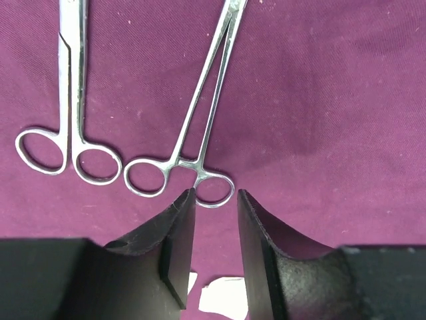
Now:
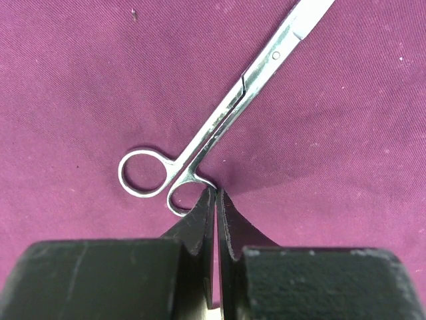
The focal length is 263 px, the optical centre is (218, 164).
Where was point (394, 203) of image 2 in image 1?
[299, 160]
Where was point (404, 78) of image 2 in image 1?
[270, 22]
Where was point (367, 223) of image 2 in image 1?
[277, 182]
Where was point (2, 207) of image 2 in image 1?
out of view
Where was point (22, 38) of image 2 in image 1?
out of view
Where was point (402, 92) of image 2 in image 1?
[272, 38]
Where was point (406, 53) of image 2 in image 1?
out of view
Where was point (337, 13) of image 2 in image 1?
out of view
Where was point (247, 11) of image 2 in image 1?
out of view
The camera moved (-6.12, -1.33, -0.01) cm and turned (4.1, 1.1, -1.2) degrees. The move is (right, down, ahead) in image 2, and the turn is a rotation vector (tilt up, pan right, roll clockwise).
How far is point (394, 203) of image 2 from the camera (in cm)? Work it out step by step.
Match in image 1: (299, 160)
Lens distortion: small
With the camera's turn undone = (299, 160) rotated by (-4.1, -1.1, 1.2) degrees = (294, 180)
Shift in x = 294 - 394 = -100 px
Pixels from centre = 294 - 218 = 76 px
Depth = (focal length · move right - pixels from centre · move ahead) / shift = (263 · (-6.12) - 76 · (-0.01)) / (-100) = (-1609.56 - (-0.76)) / (-100) = -1608.8 / (-100) = 16.1 cm
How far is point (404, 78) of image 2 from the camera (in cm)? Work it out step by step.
Match in image 1: (270, 22)
Lens distortion: small
With the camera's turn undone = (270, 22) rotated by (-4.1, -1.1, 1.2) degrees = (266, 47)
Shift in x = 266 - 404 = -138 px
Pixels from centre = 266 - 218 = 48 px
Depth = (focal length · move right - pixels from centre · move ahead) / shift = (263 · (-6.12) - 48 · (-0.01)) / (-138) = (-1609.56 - (-0.48)) / (-138) = -1609.08 / (-138) = 11.7 cm
